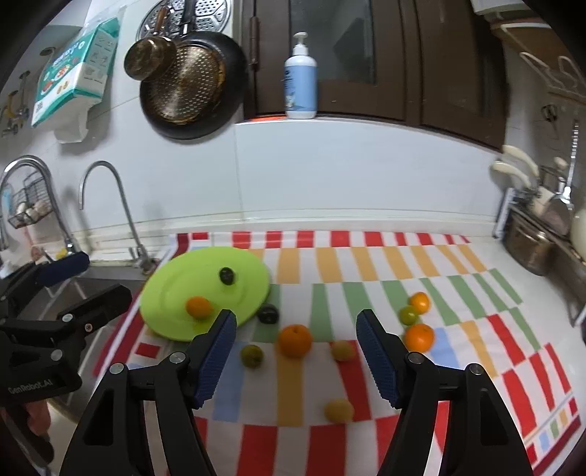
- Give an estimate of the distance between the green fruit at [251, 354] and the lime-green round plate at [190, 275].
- 21.4 centimeters
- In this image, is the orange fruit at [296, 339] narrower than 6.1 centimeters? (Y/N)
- Y
